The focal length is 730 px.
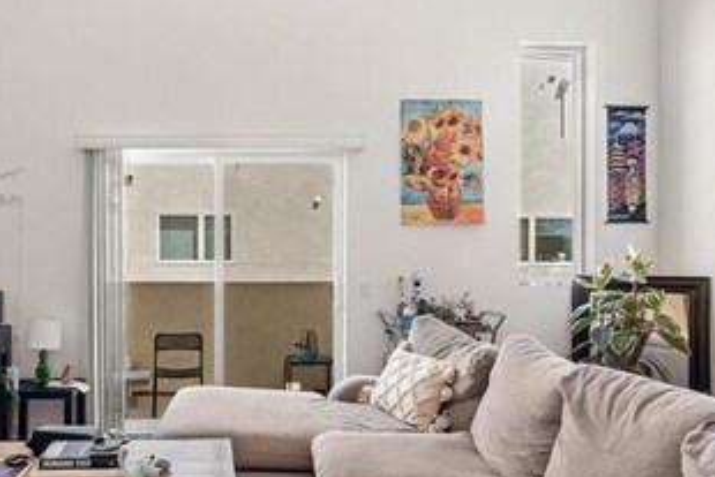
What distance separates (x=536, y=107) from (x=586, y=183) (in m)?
0.67

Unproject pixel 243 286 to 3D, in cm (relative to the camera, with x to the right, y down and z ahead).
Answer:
(-84, 35, 523)

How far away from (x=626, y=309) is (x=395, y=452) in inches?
88.2

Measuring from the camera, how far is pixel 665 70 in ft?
18.6

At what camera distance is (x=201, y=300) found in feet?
17.0

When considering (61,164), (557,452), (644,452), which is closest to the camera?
(644,452)

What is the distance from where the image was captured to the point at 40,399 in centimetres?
434

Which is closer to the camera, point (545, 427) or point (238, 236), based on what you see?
point (545, 427)

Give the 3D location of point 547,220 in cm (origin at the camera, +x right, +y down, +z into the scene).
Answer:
(136, -13, 570)

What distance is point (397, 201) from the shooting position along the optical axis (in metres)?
5.27

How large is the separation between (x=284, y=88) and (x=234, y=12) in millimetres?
638

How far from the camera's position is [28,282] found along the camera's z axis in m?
4.75

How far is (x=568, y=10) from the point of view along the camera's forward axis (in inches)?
219

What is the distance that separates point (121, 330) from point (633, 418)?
363 centimetres

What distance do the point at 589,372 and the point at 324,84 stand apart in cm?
322

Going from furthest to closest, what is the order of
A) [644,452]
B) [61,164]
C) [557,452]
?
[61,164]
[557,452]
[644,452]

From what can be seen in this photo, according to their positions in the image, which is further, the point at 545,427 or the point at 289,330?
the point at 289,330

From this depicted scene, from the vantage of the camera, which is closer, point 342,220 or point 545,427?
point 545,427

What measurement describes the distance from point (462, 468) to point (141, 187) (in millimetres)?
3291

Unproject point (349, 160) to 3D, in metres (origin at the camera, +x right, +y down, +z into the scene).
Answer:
(-0.08, -0.55, 5.22)

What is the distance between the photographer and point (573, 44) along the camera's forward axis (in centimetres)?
560

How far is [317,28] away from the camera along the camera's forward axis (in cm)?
514

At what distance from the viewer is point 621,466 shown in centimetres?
207
